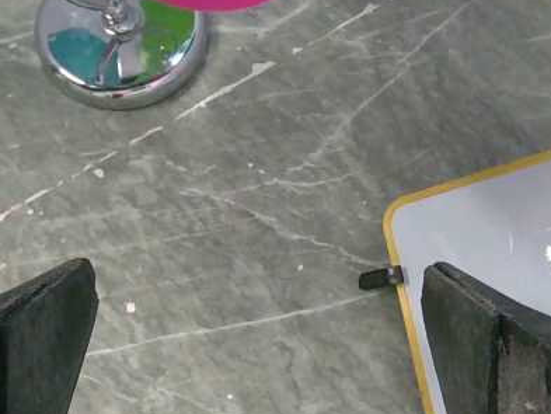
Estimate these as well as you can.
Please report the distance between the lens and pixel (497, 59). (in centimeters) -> 49.5 centimeters
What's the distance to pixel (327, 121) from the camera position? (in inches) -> 18.4 inches
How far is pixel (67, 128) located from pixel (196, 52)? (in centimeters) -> 12.4 centimeters
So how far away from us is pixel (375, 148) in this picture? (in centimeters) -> 46.2 centimeters
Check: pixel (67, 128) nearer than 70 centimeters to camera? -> Yes
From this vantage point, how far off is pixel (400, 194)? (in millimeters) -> 450 millimeters
